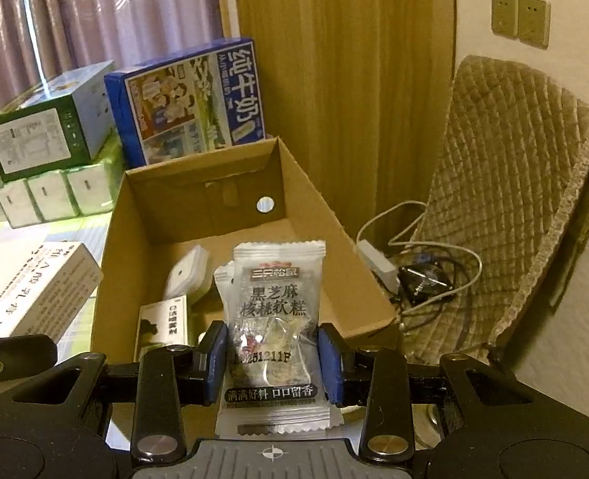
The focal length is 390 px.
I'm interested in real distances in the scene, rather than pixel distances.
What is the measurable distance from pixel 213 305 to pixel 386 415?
15.72 inches

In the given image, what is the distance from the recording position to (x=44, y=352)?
0.141 m

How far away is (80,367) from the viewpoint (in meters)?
0.079

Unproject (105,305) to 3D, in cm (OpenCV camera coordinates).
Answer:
(-15.7, 5.6, 30.0)

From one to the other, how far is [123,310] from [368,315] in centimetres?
22.4

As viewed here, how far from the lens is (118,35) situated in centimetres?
130.0

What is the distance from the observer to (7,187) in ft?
1.889

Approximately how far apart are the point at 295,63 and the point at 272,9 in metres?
0.129

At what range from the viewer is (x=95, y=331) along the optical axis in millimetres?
261

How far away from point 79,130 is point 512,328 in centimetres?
85.0

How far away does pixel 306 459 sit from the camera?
55mm

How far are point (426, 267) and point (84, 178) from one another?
75.6 cm

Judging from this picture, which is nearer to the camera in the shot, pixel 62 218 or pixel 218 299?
pixel 218 299

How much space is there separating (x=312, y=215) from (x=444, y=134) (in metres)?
0.558

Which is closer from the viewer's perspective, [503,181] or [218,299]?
[218,299]

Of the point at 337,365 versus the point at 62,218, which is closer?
the point at 337,365

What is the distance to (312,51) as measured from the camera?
765 mm

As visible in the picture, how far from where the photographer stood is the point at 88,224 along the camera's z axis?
619 mm

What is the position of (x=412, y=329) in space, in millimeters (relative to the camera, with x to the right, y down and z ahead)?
(256, 193, 809)

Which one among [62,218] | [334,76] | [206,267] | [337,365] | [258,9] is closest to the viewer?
[337,365]

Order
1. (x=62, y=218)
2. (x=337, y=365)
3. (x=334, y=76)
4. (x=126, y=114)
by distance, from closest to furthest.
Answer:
(x=337, y=365)
(x=126, y=114)
(x=62, y=218)
(x=334, y=76)

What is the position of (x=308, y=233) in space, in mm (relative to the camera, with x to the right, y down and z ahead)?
(17, -7, 474)

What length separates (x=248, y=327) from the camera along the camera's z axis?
138 millimetres
